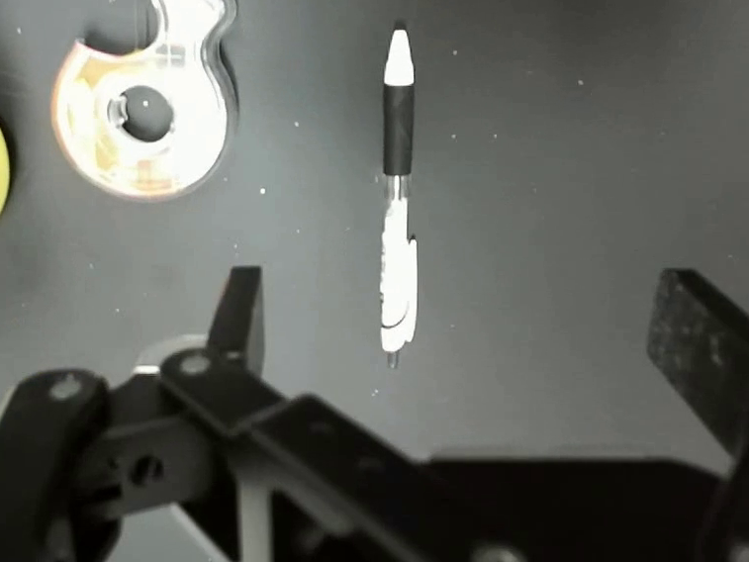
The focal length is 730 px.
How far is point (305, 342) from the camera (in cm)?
31.2
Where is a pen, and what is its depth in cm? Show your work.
Pixel: (399, 248)
Edges: (398, 28), (398, 360)
Size in the image = 360 - 28 = 332 px
True size ≈ 14.0 cm
Depth = focal length × true size / size in the image = 730 × 14.0 / 332 = 30.8 cm
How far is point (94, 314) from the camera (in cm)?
30.8
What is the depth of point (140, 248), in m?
0.298
